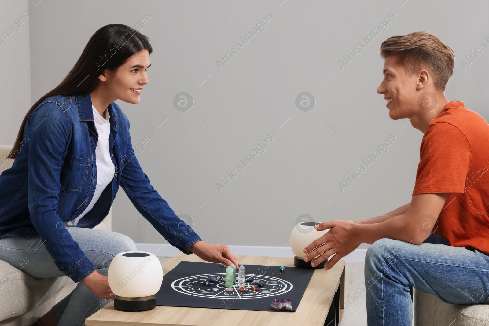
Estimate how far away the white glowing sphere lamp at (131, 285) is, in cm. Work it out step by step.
Edge pixels: (135, 251), (135, 311)
Actual size ≈ 17.8 cm
Size in the image = 311 − 251 = 60 px
Focal length ≈ 1150 px
Distance from the camera = focal length × actual size ÷ size in the image = 1150 × 17.8 ÷ 60 = 341.2 cm
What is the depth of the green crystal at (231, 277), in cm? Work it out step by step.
Edge pixels: (231, 263), (230, 287)
Actual size ≈ 7.5 cm
Size in the image = √((231 − 230)² + (287 − 263)²) = 24 px
Distance from the camera = focal length × actual size ÷ size in the image = 1150 × 7.5 ÷ 24 = 359.4 cm
